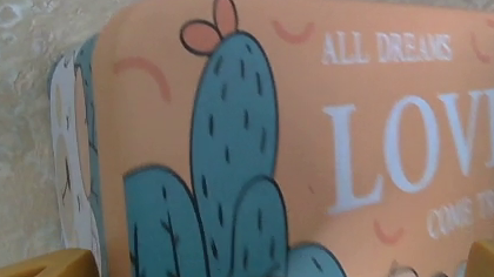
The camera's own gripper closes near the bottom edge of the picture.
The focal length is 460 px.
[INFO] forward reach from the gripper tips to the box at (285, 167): 0.013 m.
